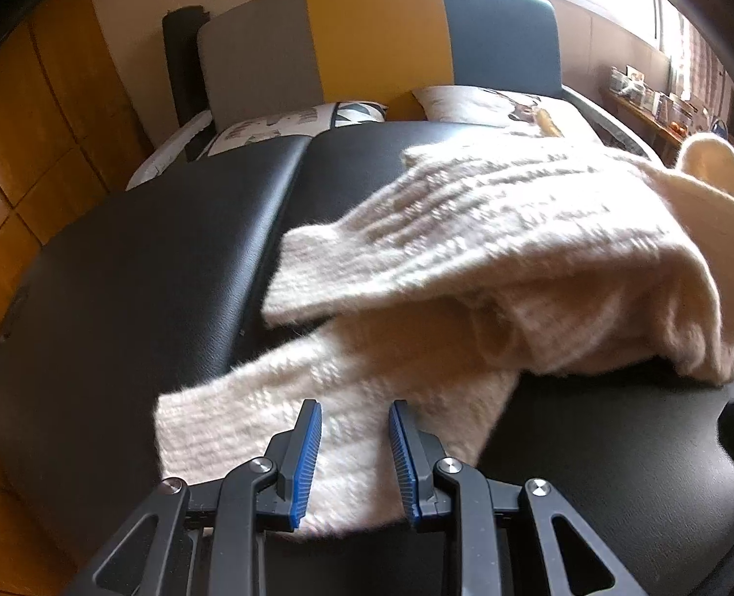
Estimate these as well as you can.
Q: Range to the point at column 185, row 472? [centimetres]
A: 13.0 centimetres
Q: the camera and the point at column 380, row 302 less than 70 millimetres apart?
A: no
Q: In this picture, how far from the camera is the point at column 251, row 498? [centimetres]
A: 6.0 centimetres
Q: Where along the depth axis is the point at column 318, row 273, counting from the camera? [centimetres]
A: 19.2 centimetres
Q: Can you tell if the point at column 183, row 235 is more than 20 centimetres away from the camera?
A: yes
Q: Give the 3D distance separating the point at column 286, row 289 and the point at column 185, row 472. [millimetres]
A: 131 millimetres
